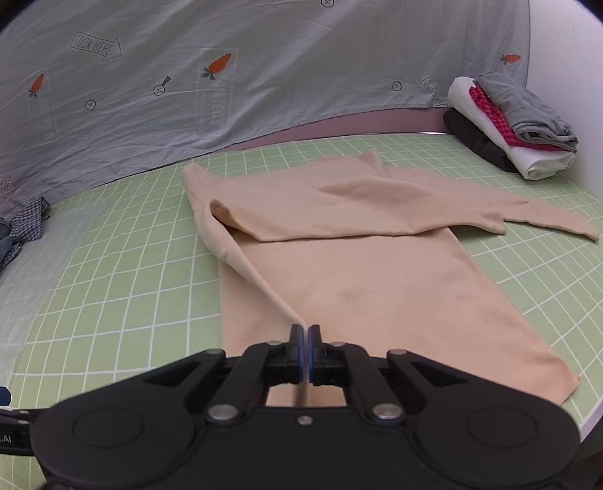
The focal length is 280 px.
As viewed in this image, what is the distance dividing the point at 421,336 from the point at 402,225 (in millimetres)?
154

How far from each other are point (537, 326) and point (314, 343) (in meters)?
0.251

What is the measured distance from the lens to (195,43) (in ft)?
1.354

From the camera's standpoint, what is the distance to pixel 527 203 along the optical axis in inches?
14.88

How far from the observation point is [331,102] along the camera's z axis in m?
0.591

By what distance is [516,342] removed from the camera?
0.649ft

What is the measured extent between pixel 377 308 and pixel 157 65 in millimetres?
627

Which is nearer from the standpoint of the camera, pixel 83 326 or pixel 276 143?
pixel 83 326

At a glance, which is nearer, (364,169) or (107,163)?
(364,169)

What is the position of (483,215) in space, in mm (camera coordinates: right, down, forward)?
(239, -64, 324)

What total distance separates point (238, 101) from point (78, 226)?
423 mm

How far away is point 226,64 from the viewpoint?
46.6 centimetres

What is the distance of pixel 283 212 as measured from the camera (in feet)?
1.149

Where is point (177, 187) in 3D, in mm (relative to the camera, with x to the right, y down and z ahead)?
(-239, -137, 466)

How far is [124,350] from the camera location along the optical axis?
216 millimetres

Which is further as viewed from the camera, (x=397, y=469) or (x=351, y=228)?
(x=351, y=228)

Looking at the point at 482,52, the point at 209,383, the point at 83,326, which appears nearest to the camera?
the point at 209,383

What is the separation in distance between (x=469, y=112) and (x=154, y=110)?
74.5 cm

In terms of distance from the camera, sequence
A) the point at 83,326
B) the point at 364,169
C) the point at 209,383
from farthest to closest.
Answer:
the point at 364,169
the point at 83,326
the point at 209,383

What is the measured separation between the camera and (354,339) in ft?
0.713

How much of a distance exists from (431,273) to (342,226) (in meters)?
0.116

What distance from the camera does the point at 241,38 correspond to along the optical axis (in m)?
0.431

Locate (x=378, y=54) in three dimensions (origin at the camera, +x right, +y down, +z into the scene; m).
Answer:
(0.172, -0.500, 0.527)
